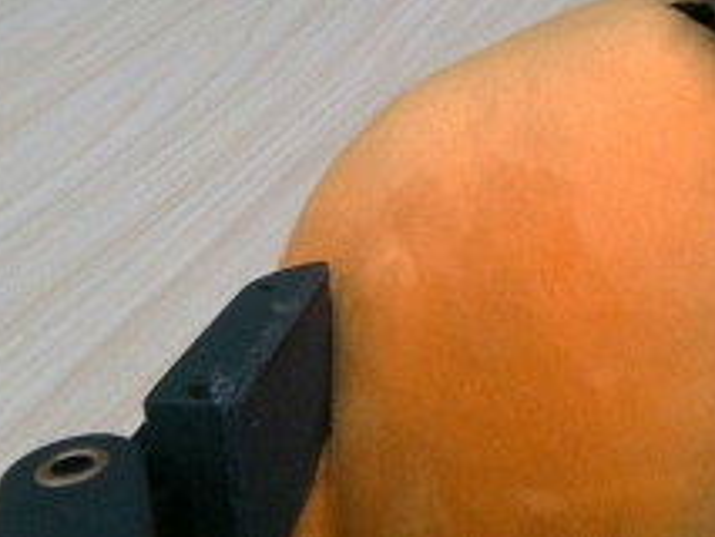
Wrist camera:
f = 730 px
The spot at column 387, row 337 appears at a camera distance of 9.3cm.
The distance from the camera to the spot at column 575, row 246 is 8.3cm.
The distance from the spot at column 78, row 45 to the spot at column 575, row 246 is 30.7cm.
